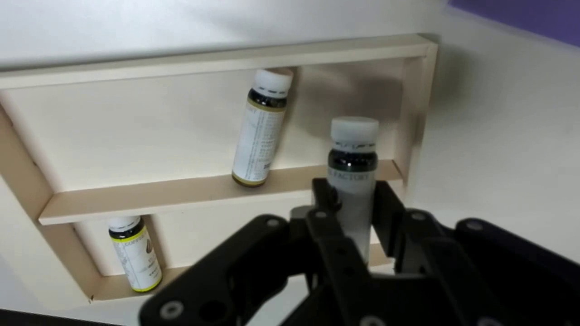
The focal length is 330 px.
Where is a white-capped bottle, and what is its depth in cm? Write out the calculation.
Position in the image: (353, 160)
Endpoints: (332, 186), (373, 190)
Size in the image = √((373 - 332)² + (190 - 186)²) = 41 px
Physical size ≈ 2.1 cm
Distance = focal length · physical size / size in the image = 330 · 2.1 / 41 = 16.9 cm
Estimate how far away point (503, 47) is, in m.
0.208
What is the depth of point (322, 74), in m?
0.204
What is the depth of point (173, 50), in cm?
19.0
